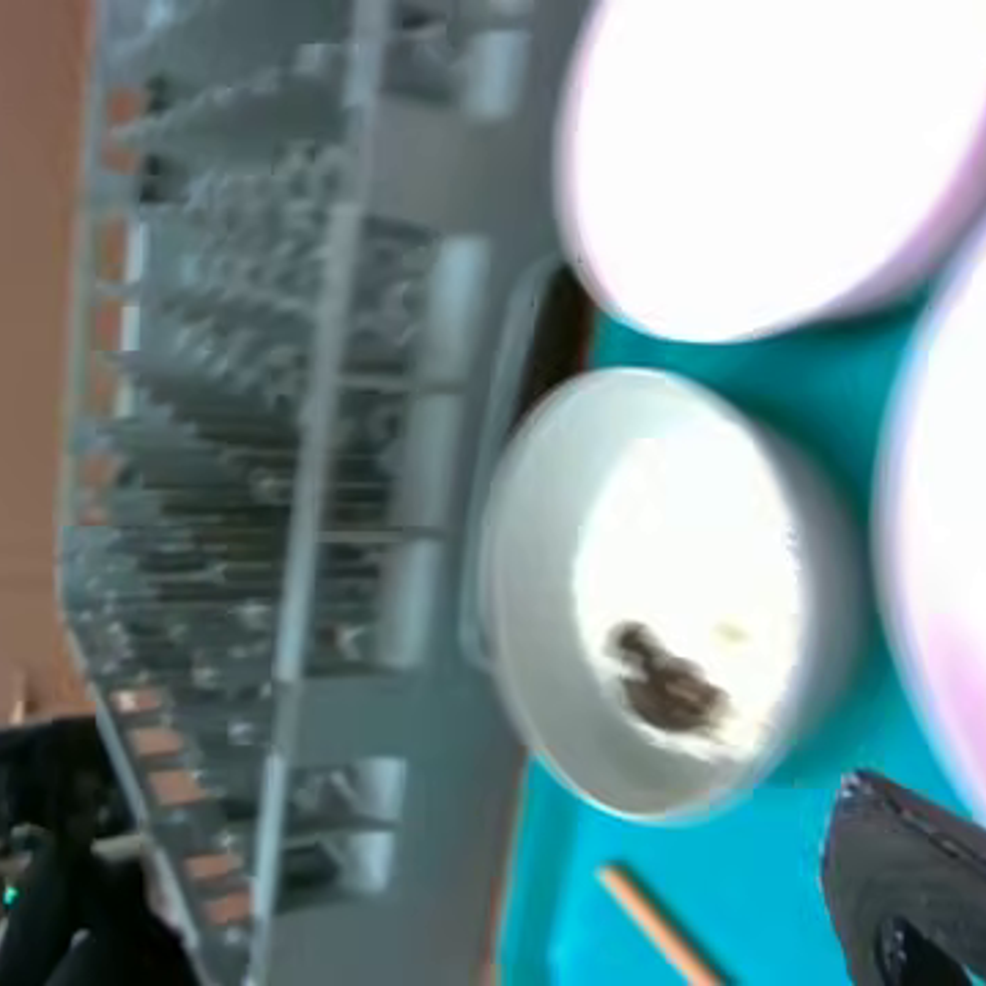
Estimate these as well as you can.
From one end to the other, the brown scrap is roughly 3.9cm.
